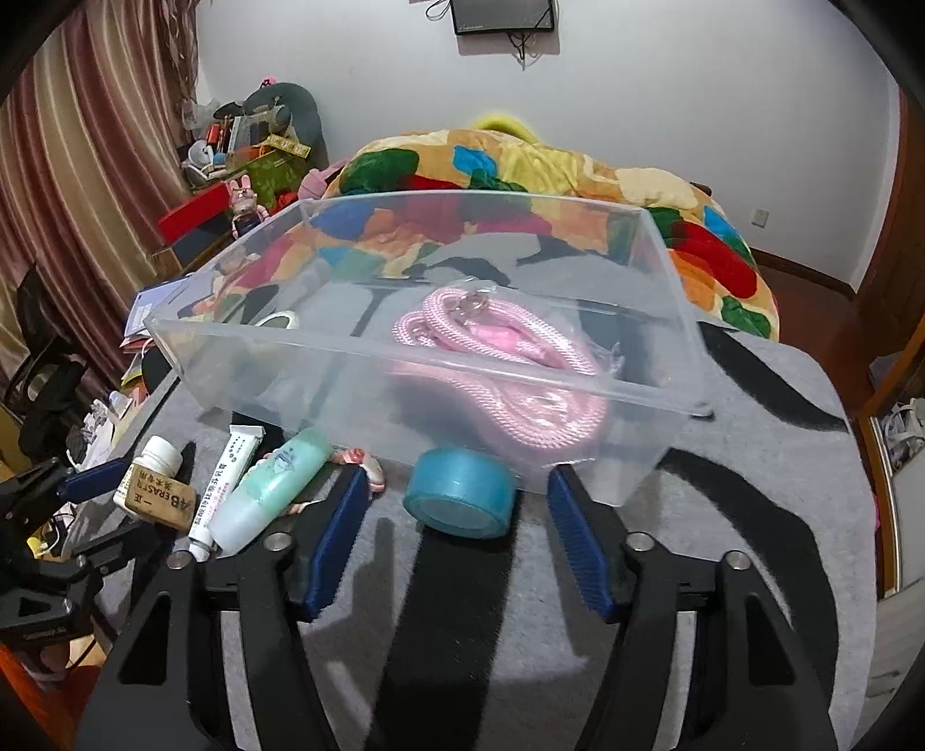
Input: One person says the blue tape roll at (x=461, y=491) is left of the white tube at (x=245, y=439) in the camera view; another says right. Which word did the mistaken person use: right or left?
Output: left
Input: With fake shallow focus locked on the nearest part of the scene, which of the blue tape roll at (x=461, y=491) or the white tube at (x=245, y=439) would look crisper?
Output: the blue tape roll
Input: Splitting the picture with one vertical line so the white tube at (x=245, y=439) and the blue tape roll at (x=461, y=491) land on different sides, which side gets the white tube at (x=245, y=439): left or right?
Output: left
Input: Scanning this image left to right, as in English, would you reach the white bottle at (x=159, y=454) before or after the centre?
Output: before
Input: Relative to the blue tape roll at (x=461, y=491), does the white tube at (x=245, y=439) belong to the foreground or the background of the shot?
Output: the background
